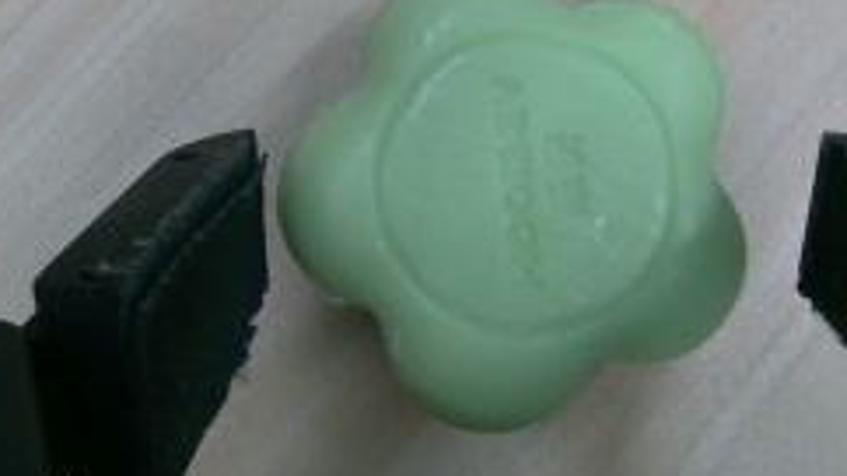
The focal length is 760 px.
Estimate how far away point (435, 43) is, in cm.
10.0
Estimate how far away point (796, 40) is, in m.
0.137
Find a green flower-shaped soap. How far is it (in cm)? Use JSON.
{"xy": [516, 190], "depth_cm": 9.6}
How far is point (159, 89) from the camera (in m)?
0.133
